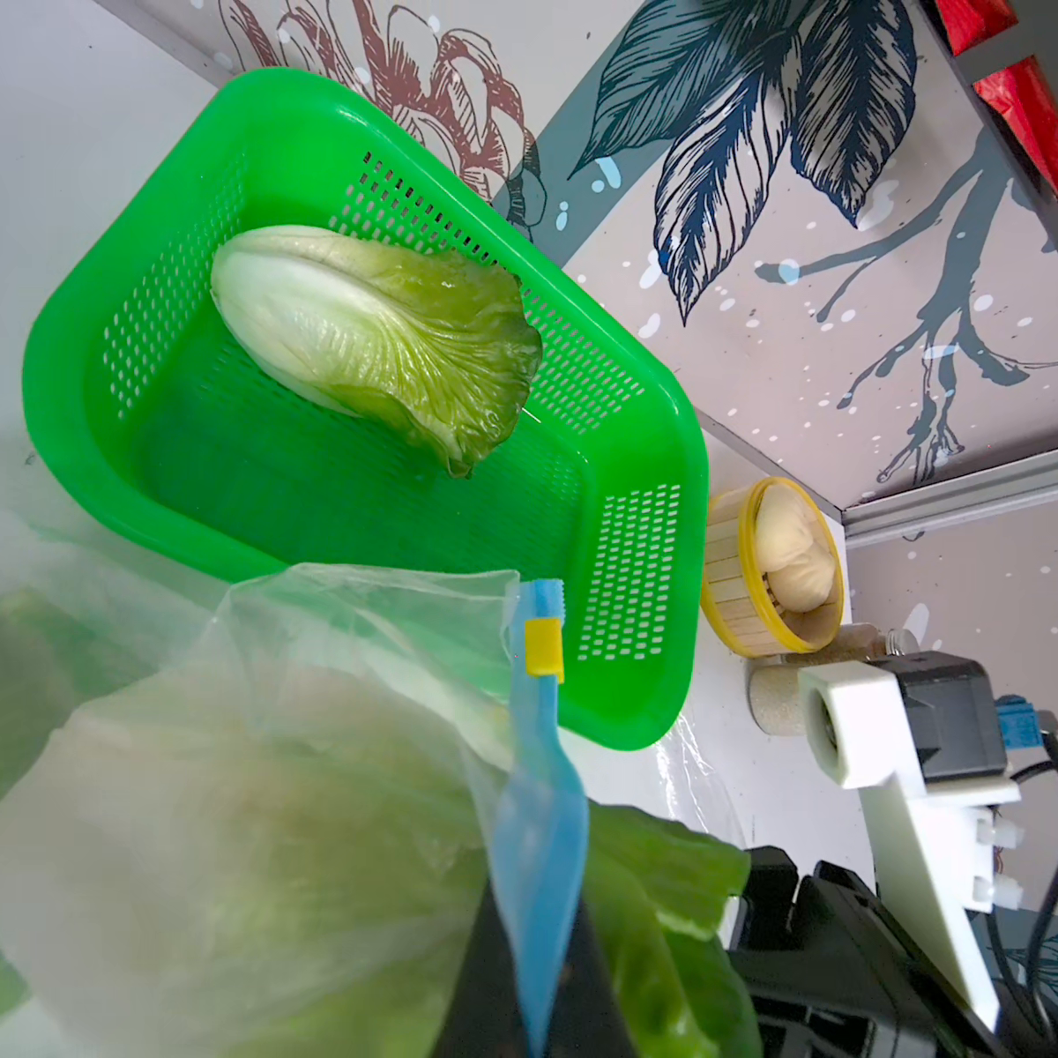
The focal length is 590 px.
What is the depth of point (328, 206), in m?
0.38
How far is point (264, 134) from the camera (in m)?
0.31
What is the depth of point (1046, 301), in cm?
54.3
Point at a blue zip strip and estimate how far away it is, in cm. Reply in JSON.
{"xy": [540, 853], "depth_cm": 8.5}
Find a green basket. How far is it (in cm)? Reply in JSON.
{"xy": [74, 367], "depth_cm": 22.4}
